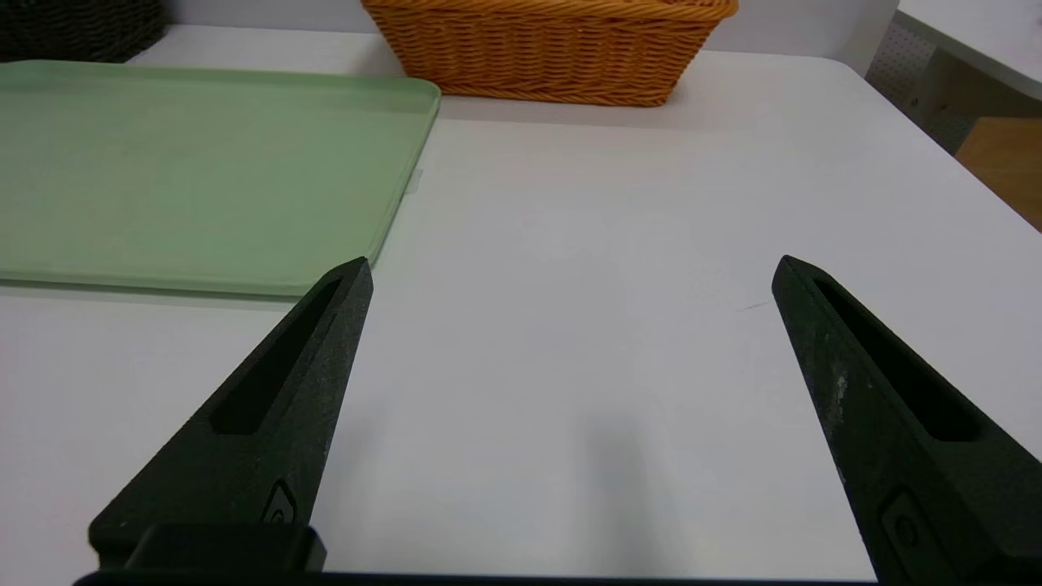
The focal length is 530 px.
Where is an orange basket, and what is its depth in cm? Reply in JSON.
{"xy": [553, 56], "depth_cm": 41.3}
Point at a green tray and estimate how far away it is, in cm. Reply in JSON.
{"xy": [187, 172], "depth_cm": 34.7}
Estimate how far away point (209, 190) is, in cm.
33.1
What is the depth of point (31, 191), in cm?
32.4
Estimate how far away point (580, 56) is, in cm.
41.1
